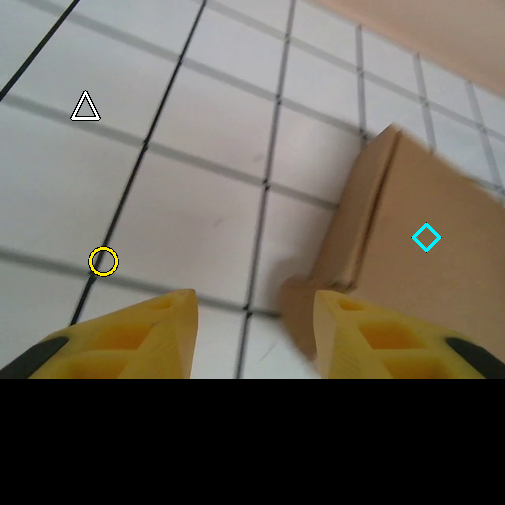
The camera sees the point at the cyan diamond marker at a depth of 0.223 m.
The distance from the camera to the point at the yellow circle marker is 0.190 m.
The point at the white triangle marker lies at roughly 0.233 m from the camera.
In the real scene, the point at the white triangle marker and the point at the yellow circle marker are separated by 0.120 m, point to point.
